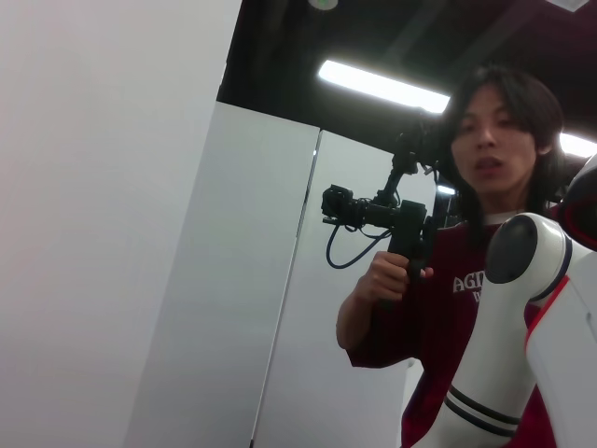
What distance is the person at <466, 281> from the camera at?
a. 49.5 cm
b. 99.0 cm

b

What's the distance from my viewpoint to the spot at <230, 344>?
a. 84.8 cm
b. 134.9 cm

b

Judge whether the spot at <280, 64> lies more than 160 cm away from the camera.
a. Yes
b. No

a

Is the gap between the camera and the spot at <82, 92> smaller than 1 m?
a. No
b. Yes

b

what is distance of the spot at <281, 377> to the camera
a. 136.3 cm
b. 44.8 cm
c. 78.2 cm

a

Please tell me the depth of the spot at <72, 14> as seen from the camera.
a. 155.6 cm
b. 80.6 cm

b

